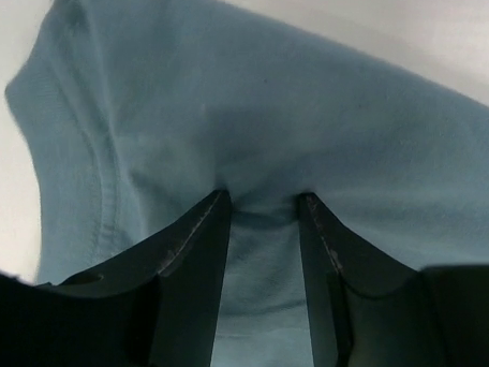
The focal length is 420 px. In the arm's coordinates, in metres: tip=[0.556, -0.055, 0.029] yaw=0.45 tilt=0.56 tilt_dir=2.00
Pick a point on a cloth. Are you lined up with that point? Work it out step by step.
Cloth: at (158, 96)
Going straight down, the gripper lands at: (266, 194)
Offset right in the image: about -0.035 m
Offset up in the image: about 0.037 m
Image right, in the arm's axes = (cos(yaw), sin(yaw)) = (cos(0.45), sin(0.45)) = (0.900, 0.435)
Image up, in the arm's axes = (-sin(yaw), cos(yaw)) = (-0.435, 0.900)
Move = offset right * image right + offset up * image up = -0.035 * (0.900, 0.435) + 0.037 * (-0.435, 0.900) = (-0.048, 0.018) m
Goal = tip + move = (0.556, -0.055) + (-0.048, 0.018) = (0.508, -0.037) m
Length of the move = sqrt((-0.048)^2 + 0.018^2) = 0.051 m
Lined up (within 0.02 m)? 0.051 >= 0.02, so no
